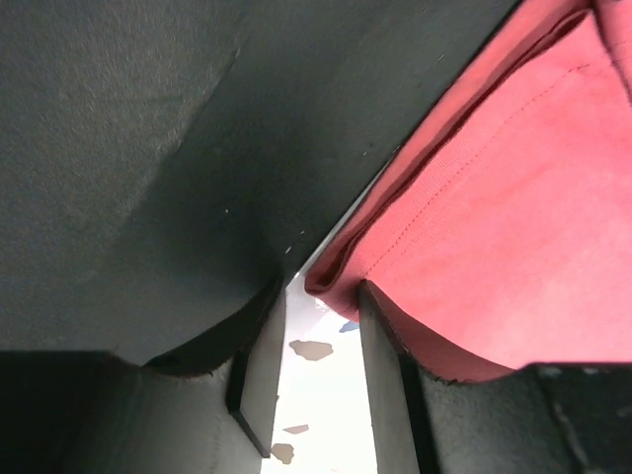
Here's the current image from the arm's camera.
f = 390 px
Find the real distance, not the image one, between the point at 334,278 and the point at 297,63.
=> 7.7 centimetres
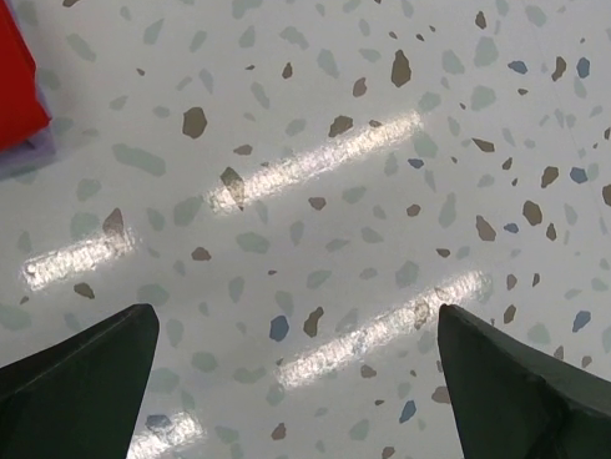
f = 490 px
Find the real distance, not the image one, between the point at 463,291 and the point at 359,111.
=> 13.9 centimetres
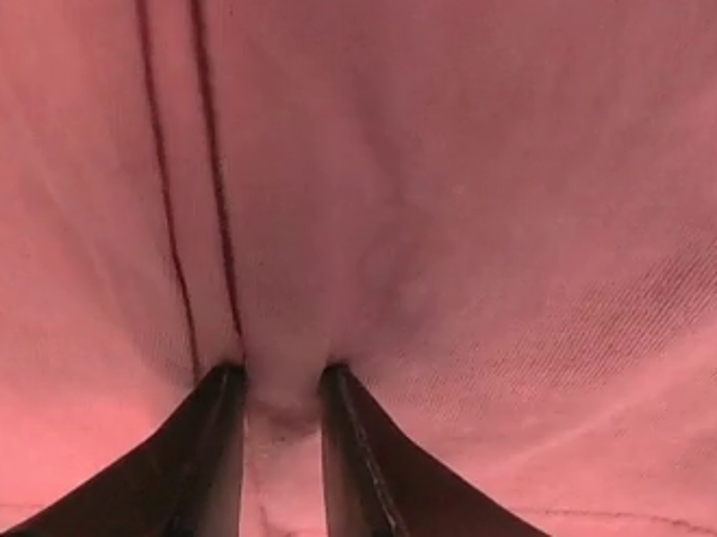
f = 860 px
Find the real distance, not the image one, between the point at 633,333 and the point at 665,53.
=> 5.5 centimetres
